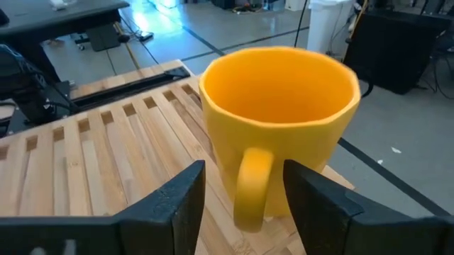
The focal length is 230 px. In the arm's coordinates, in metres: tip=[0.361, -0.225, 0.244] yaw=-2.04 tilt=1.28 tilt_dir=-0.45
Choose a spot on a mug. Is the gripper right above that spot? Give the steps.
Mug: pixel (279, 91)
Where the gripper would land: (247, 167)
Offset right in the image ≈ 0.029 m
Offset up in the image ≈ 0.072 m
Image right, in the arm's axes = (cos(yaw), sin(yaw)) = (cos(-2.04), sin(-2.04)) = (-0.452, -0.892)
Image up, in the arm's axes = (-sin(yaw), cos(yaw)) = (0.892, -0.452)
Move = offset right * image right + offset up * image up = 0.029 * (-0.452, -0.892) + 0.072 * (0.892, -0.452) = (0.051, -0.058) m
Target = tip + move = (0.361, -0.225) + (0.051, -0.058) = (0.412, -0.283) m
Length of the move = sqrt(0.051^2 + (-0.058)^2) = 0.077 m
Lined up (within 0.02 m)? 0.077 >= 0.02, so no
